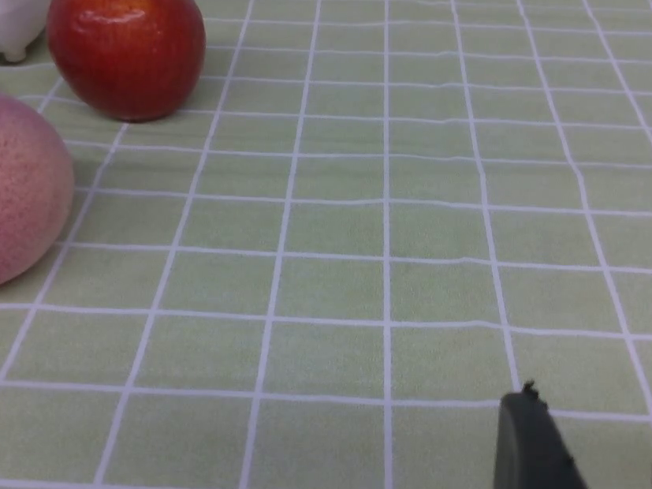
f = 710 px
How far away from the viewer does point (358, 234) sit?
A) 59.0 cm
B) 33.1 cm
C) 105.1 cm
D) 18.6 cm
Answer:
B) 33.1 cm
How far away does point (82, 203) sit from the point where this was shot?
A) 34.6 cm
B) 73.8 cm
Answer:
A) 34.6 cm
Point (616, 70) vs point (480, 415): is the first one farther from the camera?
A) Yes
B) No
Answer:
A) Yes
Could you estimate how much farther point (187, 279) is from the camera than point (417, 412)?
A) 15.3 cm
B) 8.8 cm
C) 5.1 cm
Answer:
C) 5.1 cm
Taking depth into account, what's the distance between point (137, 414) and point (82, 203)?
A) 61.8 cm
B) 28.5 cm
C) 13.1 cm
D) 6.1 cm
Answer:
C) 13.1 cm
